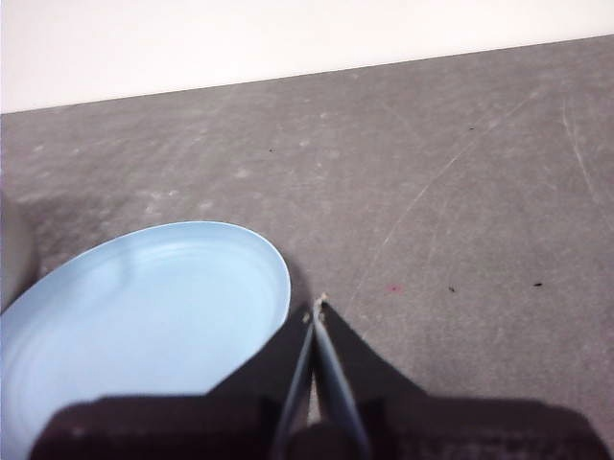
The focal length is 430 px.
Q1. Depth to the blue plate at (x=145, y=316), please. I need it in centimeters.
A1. 30.9 cm.

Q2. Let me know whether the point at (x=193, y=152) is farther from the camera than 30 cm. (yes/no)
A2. Yes.

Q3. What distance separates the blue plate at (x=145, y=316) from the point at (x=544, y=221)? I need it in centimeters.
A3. 30.2 cm.

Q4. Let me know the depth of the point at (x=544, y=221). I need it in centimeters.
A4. 32.7 cm.

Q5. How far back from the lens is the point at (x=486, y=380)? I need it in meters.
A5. 0.231 m.

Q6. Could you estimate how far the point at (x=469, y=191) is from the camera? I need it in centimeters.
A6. 37.4 cm.

